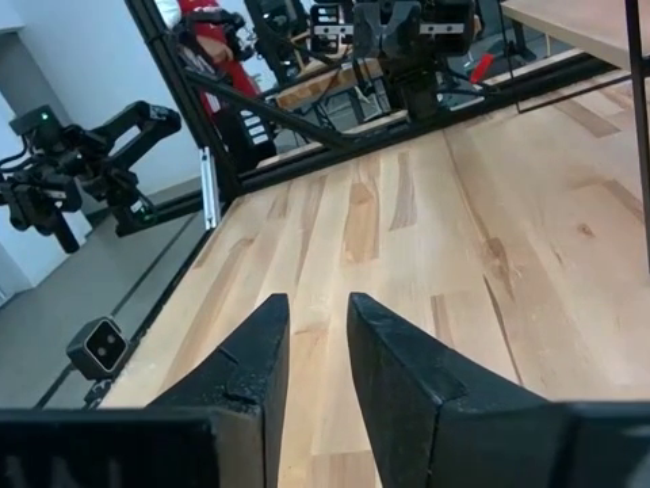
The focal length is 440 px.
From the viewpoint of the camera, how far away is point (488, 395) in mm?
63

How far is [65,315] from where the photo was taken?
2.568 metres

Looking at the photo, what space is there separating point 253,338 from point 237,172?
2.447 feet

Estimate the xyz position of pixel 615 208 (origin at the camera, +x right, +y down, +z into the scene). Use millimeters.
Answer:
(235, -29, 377)

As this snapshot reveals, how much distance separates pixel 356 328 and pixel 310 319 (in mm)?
308

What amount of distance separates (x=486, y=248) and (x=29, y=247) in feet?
12.269

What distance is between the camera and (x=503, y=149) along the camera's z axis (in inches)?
21.84

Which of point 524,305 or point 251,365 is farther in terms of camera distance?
point 524,305

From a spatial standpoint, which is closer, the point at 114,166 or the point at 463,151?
the point at 463,151

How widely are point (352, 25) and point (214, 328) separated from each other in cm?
36.5

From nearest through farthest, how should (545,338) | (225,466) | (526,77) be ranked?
(225,466) < (545,338) < (526,77)

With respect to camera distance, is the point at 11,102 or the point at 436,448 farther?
the point at 11,102

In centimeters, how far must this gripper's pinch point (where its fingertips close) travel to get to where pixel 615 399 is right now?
20.0

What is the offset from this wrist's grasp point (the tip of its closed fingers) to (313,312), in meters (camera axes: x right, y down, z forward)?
(-0.012, 0.045, 0.302)

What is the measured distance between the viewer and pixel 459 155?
1.941 feet

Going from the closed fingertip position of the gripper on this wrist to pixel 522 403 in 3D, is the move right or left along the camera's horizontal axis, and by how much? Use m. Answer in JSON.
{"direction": "right", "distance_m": 0.026}

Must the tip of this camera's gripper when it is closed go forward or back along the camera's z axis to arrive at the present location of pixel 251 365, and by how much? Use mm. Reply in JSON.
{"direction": "back", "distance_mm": 41}

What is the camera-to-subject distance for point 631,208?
0.371 m

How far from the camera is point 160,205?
2.841 ft

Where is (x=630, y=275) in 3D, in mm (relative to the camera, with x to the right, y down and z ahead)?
(194, 20, 298)

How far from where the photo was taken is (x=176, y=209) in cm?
82.8

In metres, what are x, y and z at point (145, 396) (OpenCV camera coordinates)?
(-0.164, 0.140, 0.389)

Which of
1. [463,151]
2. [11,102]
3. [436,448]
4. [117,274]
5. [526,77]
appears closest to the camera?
[436,448]

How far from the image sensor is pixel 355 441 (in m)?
0.268

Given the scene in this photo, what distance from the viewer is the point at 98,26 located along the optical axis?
3302 mm

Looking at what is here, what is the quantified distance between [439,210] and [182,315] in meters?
0.310

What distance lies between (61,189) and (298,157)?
0.411 m
